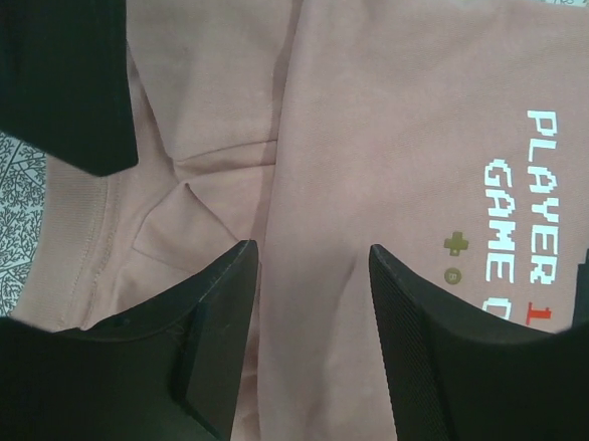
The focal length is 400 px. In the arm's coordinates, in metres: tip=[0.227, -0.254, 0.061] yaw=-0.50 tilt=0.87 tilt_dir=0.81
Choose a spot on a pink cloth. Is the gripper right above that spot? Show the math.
Pink cloth: pixel (443, 122)
Going straight down, the gripper lands at: (305, 248)
Error right in the picture ≈ 0.062 m
Error up in the picture ≈ 0.052 m
Picture right, in the arm's axes = (cos(yaw), sin(yaw)) = (cos(-0.50), sin(-0.50)) = (0.878, -0.479)
Picture up, in the arm's axes = (-sin(yaw), cos(yaw)) = (0.479, 0.878)
Move = error right × picture right + error up × picture up = 0.062 × (0.878, -0.479) + 0.052 × (0.479, 0.878) = (0.079, 0.016) m
New position = tip + move = (0.227, -0.254) + (0.079, 0.016) = (0.306, -0.238) m
Length of the move = √(0.079² + 0.016²) = 0.081 m
Lined up (within 0.02 m)? 0.081 ≥ 0.02, so no
